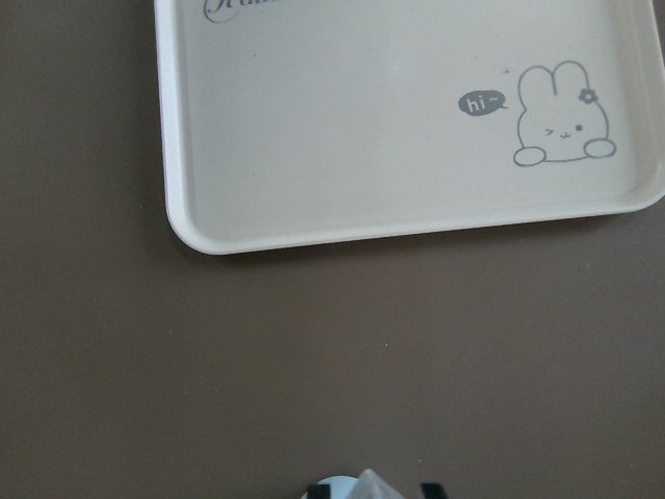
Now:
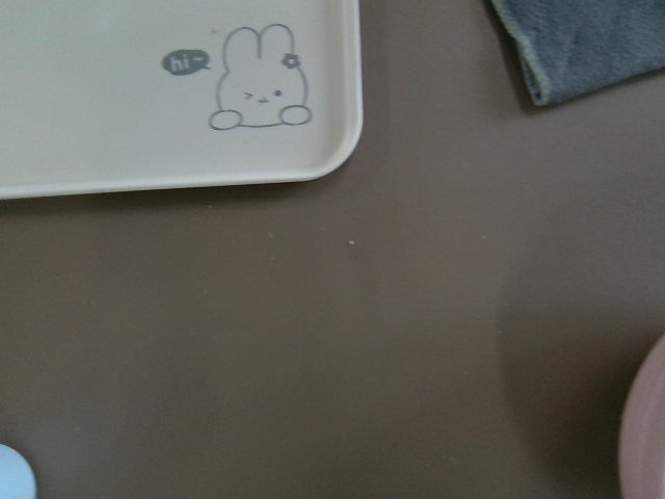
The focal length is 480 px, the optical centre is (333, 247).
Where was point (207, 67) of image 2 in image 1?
[504, 106]
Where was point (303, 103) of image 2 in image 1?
[606, 136]
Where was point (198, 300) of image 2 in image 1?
[521, 335]
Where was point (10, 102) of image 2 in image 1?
[310, 151]
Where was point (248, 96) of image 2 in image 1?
[549, 132]
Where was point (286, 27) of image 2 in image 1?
[578, 64]
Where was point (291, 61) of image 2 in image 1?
[588, 96]
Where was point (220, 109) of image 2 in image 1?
[523, 146]
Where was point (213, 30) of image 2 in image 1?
[506, 71]
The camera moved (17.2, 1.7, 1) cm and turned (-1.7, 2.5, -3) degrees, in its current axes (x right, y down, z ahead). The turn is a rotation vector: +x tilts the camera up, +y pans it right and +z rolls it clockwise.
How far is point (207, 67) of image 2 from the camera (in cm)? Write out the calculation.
Same point in image 1: (504, 106)
Lens distortion: small
Corrected for the turn = (504, 106) rotated by (1.7, -2.5, 3) degrees = (490, 101)
Parallax in x = 490 - 207 = 283 px
Pixels from centre = 490 - 333 = 157 px
Depth = (focal length * move right - pixels from centre * move ahead) / parallax = (480 * 17.2 - 157 * 1) / 283 = (8256 - 157) / 283 = 8099 / 283 = 28.6 cm
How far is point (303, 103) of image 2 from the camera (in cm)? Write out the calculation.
Same point in image 1: (606, 136)
Lens distortion: small
Corrected for the turn = (606, 136) rotated by (1.7, -2.5, 3) degrees = (586, 137)
Parallax in x = 586 - 303 = 283 px
Pixels from centre = 586 - 333 = 253 px
Depth = (focal length * move right - pixels from centre * move ahead) / parallax = (480 * 17.2 - 253 * 1) / 283 = (8256 - 253) / 283 = 8003 / 283 = 28.3 cm
